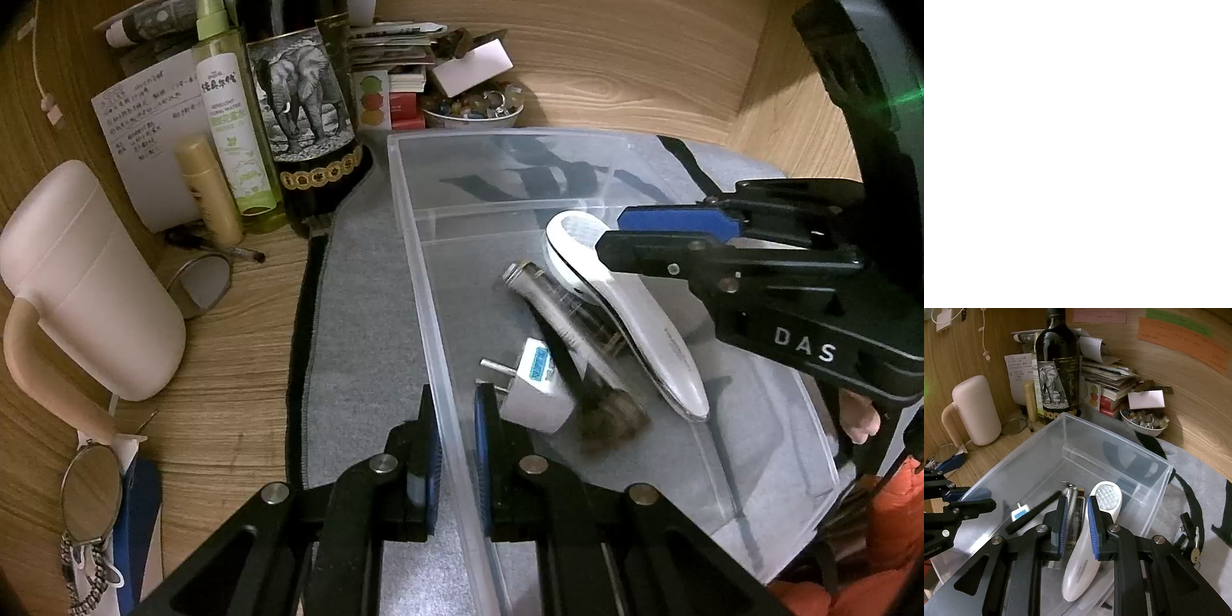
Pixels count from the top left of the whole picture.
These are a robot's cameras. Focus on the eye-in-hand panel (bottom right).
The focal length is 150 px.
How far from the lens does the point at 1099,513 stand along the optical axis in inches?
3.62

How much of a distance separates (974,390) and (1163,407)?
1.162 feet

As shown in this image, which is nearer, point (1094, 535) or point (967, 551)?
point (1094, 535)

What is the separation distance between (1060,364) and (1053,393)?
5.2 cm

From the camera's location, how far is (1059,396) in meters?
0.22

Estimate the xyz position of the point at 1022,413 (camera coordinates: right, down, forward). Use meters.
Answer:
(-0.158, -0.140, 0.379)

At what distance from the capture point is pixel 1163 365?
0.732ft

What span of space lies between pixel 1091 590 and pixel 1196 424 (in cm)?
37.2

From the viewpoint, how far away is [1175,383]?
0.23 meters

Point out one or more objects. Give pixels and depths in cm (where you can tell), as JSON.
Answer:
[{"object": "glass tube", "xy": [1072, 497]}, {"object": "clear plastic bin", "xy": [1065, 424]}, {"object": "pink jug", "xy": [976, 409], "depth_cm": 22.2}, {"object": "black-handled brush", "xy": [1034, 511], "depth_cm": 14.7}, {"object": "dark wine bottle", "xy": [1058, 367], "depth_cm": 18.5}, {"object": "white plug adapter", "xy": [1019, 513], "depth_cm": 14.3}]

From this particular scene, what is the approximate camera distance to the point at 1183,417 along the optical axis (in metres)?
0.26

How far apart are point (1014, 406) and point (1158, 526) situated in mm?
440

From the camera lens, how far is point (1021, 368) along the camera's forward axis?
278mm

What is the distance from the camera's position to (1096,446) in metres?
0.20

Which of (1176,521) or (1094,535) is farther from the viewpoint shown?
(1176,521)

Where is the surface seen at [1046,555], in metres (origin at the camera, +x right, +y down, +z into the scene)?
(-0.016, 0.049, 0.064)

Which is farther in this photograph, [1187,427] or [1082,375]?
[1187,427]

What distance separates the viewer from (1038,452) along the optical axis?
0.19 m
